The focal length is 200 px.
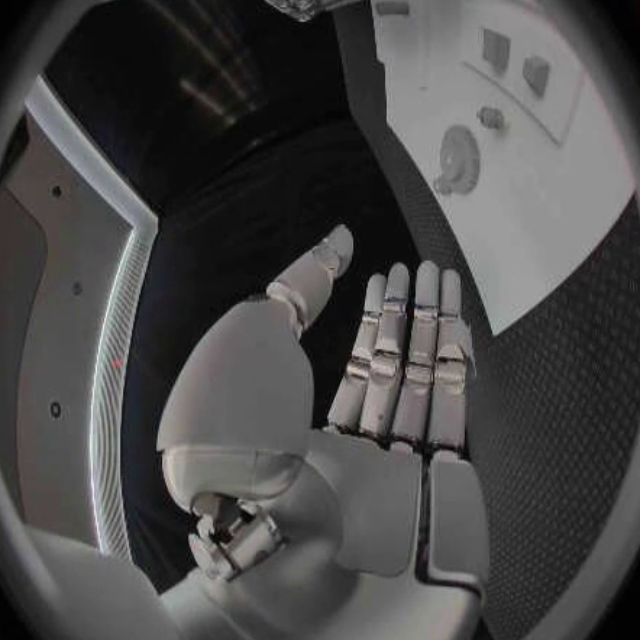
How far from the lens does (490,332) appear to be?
7.51 inches

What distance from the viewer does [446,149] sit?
0.519 feet

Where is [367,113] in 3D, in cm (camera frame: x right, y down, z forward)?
(13.2, -45.9, 41.8)

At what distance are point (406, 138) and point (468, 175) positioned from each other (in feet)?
0.612

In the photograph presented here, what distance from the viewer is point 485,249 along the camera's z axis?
16.3cm

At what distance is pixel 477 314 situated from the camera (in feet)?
0.707

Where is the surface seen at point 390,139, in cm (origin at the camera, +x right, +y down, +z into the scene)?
(15.4, -31.5, 34.1)

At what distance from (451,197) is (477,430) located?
0.955 feet

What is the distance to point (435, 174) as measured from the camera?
0.741ft

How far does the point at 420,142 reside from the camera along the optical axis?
228mm

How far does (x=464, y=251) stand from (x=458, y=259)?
3.1cm

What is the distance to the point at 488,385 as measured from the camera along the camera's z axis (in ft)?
0.672

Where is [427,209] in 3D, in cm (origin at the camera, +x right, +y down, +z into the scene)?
(18.6, -15.3, 28.7)

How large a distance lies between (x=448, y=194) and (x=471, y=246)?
0.065 meters

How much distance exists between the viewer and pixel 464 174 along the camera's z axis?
0.149m

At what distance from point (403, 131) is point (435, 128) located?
0.115 meters

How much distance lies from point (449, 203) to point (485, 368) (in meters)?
0.188

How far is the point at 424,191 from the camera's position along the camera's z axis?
10.94 inches
